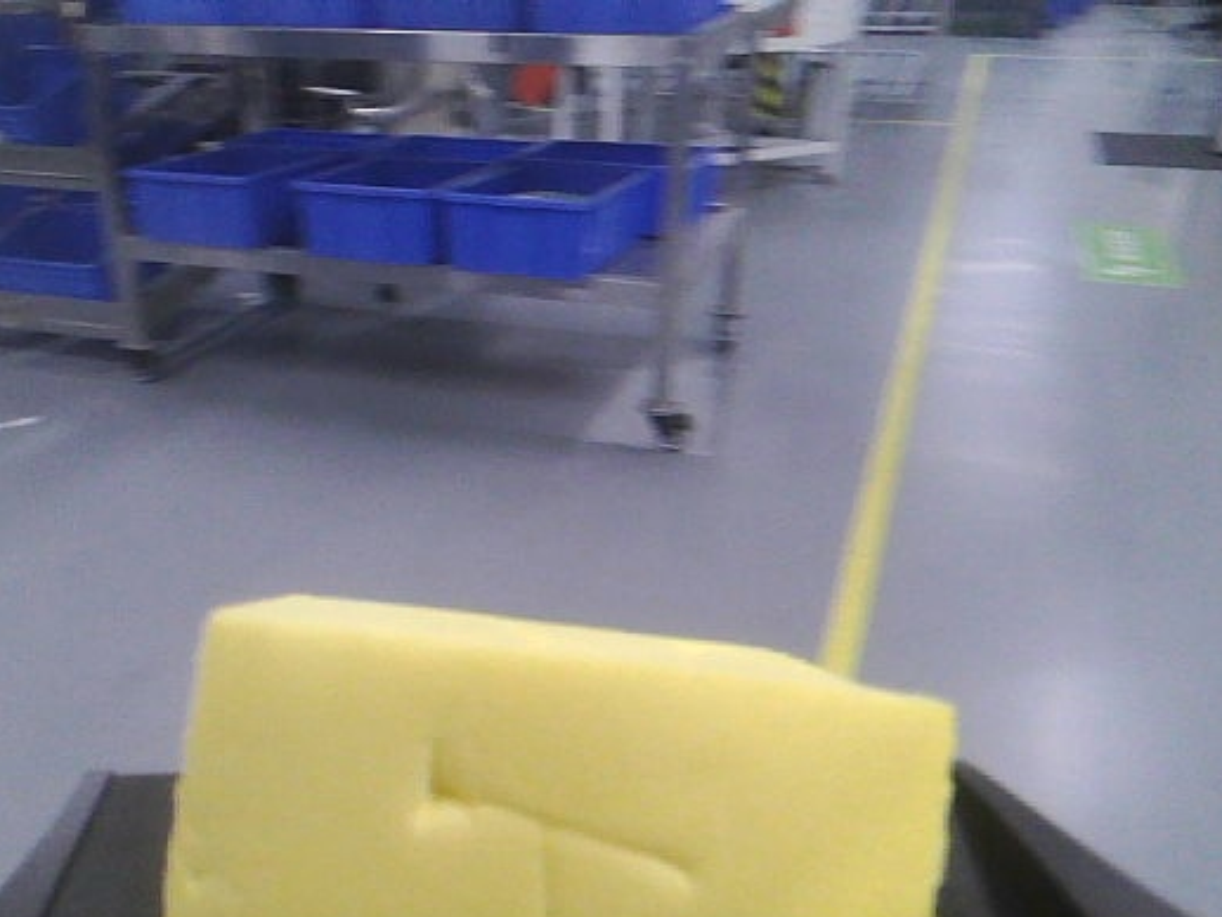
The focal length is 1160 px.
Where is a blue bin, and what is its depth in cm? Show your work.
Pixel: (535, 218)
Edge pixels: (448, 213), (637, 225)
Span in the image = √((637 − 448)² + (225 − 213)²) = 189 px
Actual span ≈ 41.3 cm
Depth = focal length × actual span ÷ span in the image = 1160 × 41.3 ÷ 189 = 253.5 cm
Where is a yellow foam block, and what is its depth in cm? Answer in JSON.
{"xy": [514, 875], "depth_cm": 8.3}
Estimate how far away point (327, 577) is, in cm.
218.0
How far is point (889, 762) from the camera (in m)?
0.083
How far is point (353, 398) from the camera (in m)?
2.952
